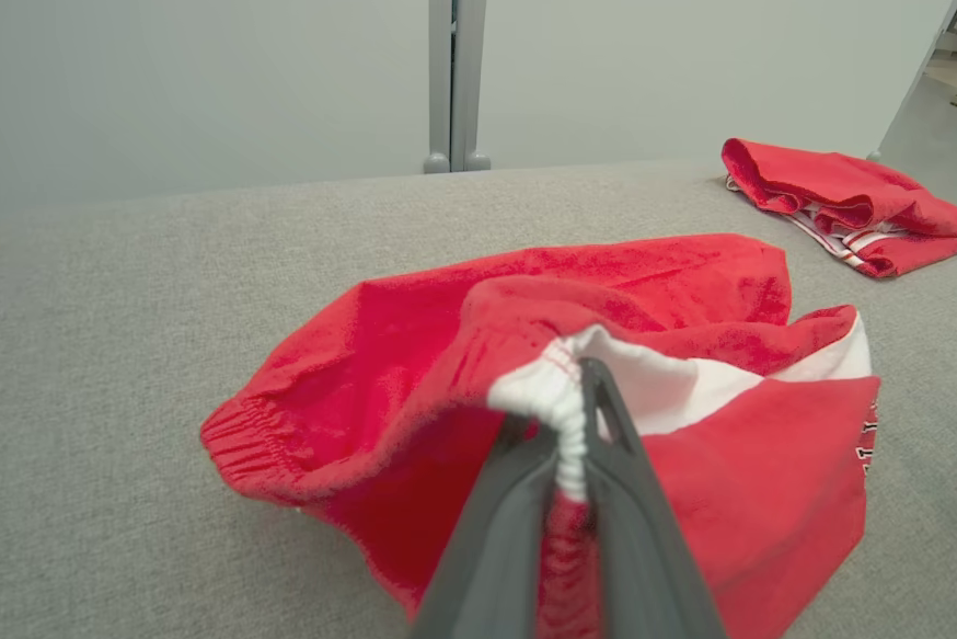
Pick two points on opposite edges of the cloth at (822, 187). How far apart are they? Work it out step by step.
Actual span ~ 21.1 cm
Endpoints: (740, 139), (943, 258)
Apparent span = sqrt((943 - 740)**2 + (258 - 139)**2) = 235 px
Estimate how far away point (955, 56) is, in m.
3.482
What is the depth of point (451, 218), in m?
0.393
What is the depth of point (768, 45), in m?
0.943
